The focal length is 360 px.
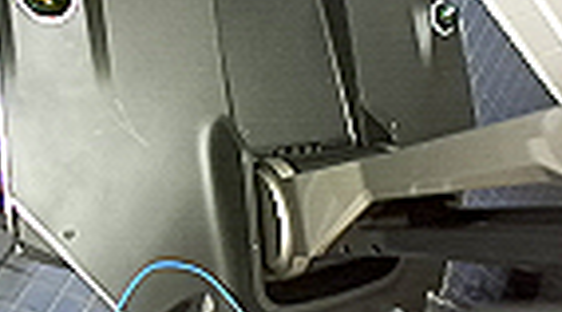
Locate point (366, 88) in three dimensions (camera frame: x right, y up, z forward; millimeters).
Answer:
(116, 92, 502)

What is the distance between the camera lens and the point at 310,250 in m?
0.316

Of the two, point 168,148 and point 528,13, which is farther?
point 528,13

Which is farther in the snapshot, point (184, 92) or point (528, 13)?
point (528, 13)

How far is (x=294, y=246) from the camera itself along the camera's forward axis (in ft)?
1.090

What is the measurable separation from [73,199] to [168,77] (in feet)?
0.536

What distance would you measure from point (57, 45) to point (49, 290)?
464 mm

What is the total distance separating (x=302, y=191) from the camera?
31.8 cm

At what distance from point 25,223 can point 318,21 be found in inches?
17.91

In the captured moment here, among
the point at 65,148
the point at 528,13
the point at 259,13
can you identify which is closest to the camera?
the point at 65,148

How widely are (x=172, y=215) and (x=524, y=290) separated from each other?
1.144m

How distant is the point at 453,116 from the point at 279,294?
1.233ft

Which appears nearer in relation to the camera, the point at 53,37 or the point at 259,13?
the point at 53,37

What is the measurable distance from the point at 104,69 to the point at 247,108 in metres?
0.173

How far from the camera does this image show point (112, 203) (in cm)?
34.9

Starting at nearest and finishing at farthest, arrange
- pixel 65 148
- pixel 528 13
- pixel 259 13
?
1. pixel 65 148
2. pixel 259 13
3. pixel 528 13

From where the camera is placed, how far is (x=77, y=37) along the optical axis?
0.351 metres

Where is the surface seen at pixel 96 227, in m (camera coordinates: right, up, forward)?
(-0.184, -0.071, 0.339)

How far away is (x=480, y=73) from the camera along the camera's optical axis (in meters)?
1.060

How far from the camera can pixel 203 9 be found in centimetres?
41.8

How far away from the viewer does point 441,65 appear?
0.559 m

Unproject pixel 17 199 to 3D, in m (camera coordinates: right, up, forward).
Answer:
(-0.248, -0.041, 0.315)

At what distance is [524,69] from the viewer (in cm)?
114.8
